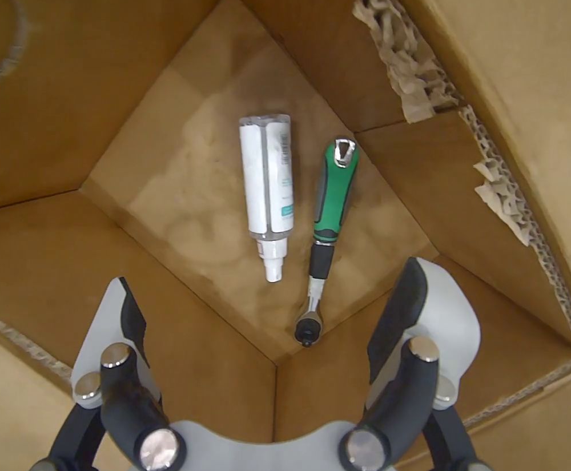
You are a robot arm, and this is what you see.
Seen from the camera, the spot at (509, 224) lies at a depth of 12 centimetres.
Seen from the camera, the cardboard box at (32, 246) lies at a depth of 18 centimetres.
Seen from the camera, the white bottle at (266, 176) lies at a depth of 22 centimetres.
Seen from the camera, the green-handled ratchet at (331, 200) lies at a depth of 24 centimetres.
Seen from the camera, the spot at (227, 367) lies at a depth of 26 centimetres.
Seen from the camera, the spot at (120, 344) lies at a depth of 8 centimetres.
